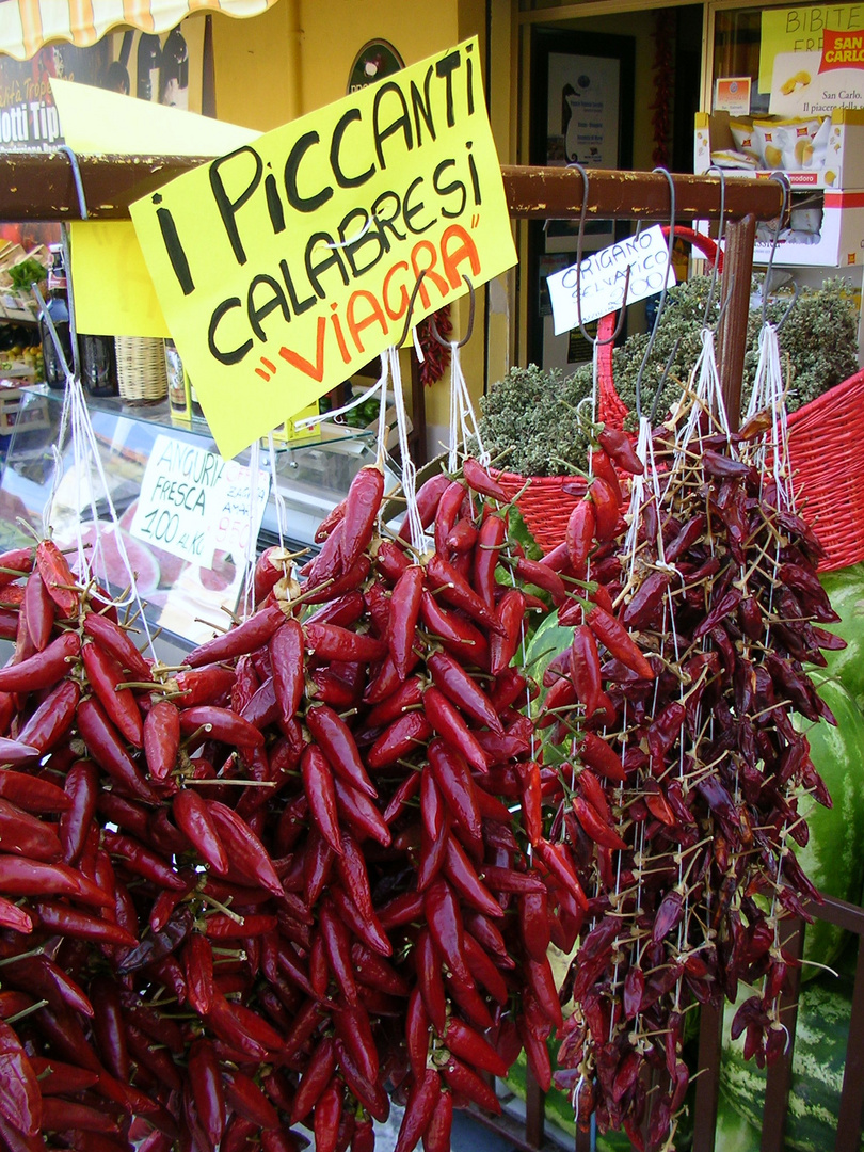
Q: The red wicker basket at pixel (544, 504) and the yellow handwritten sign at pixel (325, 242): which of them is farther from the lens?
A: Between the red wicker basket at pixel (544, 504) and the yellow handwritten sign at pixel (325, 242), the greater distance from the camera belongs to the red wicker basket.
Q: Can you estimate how long the dried red chili pepper at pixel (457, 788) is?
A: The estimated length of the dried red chili pepper at pixel (457, 788) is 0.09m.
Q: Need to know how long the yellow handwritten sign at pixel (325, 242) is before moving on.
A: Lengthwise, the yellow handwritten sign at pixel (325, 242) comes in at around 0.30m.
